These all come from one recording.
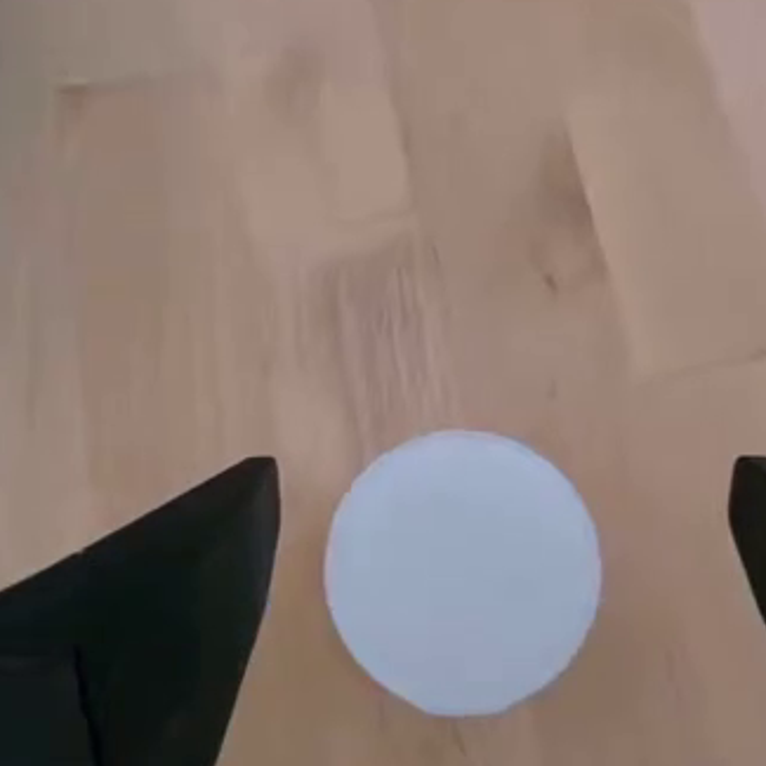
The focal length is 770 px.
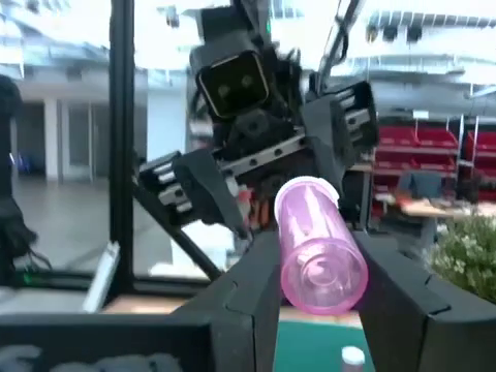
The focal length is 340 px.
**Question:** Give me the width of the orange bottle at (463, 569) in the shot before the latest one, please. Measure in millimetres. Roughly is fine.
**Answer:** Approx. 44 mm.

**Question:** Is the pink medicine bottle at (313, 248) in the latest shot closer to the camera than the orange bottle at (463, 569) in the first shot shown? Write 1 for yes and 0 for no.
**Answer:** 1

